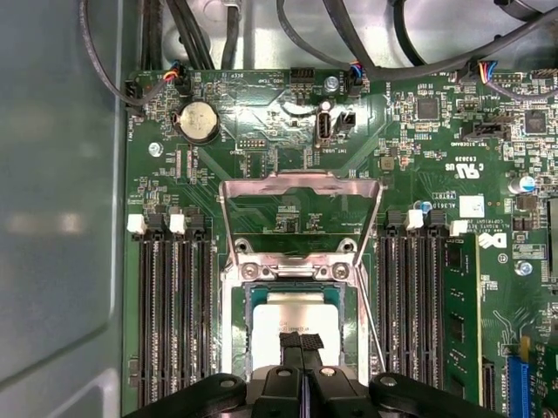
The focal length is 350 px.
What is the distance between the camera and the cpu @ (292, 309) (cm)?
The camera sees the cpu @ (292, 309) at a depth of 17.2 cm.

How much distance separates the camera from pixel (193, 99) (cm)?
From the lens, pixel (193, 99) is about 18.6 cm away.

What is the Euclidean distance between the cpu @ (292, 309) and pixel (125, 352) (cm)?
The vector from the cpu @ (292, 309) to pixel (125, 352) has a length of 9.0 cm.

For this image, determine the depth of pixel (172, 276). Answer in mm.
The range from the camera to pixel (172, 276) is 179 mm.

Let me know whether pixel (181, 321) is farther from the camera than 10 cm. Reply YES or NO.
YES.

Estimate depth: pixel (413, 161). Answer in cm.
From the viewpoint of this photo, pixel (413, 161) is 18.4 cm away.

